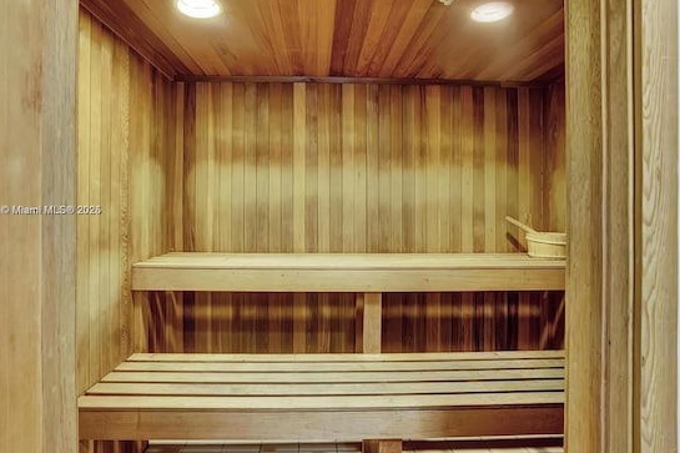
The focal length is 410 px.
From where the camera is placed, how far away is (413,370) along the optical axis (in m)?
1.94

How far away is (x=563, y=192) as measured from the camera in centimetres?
252

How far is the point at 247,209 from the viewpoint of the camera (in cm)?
261

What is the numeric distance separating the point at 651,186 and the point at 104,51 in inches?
81.0

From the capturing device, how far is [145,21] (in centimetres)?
174

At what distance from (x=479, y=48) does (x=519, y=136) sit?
87cm

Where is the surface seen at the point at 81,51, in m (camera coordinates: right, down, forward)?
(-1.05, -0.71, 1.62)

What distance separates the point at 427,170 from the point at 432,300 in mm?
858

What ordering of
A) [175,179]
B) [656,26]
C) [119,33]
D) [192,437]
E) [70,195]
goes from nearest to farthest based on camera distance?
[656,26] < [70,195] < [192,437] < [119,33] < [175,179]

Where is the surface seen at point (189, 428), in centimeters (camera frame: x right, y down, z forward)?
(-57, 77, 157)

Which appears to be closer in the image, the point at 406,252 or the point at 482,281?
the point at 482,281

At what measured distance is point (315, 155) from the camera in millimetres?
2621

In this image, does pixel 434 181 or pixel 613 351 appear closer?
pixel 613 351

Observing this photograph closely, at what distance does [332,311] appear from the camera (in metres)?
2.66

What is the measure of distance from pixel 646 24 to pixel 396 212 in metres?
2.00

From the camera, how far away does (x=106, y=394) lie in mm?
1669

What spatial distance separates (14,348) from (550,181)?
110 inches

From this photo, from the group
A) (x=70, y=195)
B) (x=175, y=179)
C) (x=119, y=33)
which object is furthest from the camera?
(x=175, y=179)

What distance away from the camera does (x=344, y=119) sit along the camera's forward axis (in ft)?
8.57

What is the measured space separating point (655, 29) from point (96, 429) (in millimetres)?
2053

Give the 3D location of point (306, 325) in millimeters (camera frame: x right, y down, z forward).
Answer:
(-218, 637, 2658)

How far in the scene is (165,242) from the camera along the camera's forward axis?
8.28 feet
